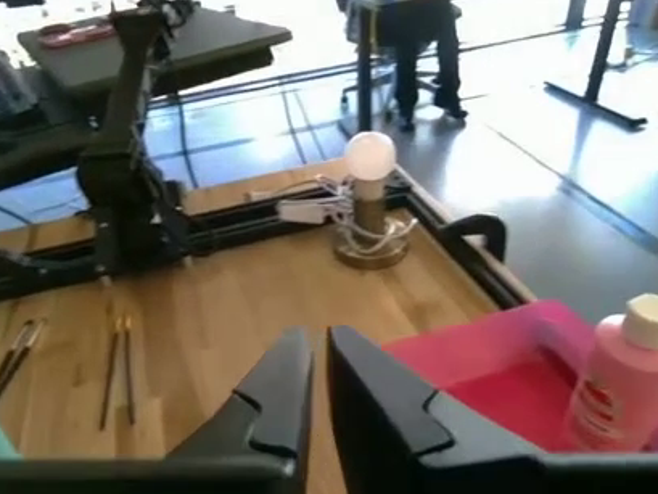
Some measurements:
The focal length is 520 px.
> From the camera's view, if a tape measure were pulled out from the pink bottle at (x=631, y=374) to reach the gripper, which way would it extend, left or right?
Left
> To slide the pink bottle at (x=631, y=374) toward the centre of the photo, which side of it should I push, left or right?
Right
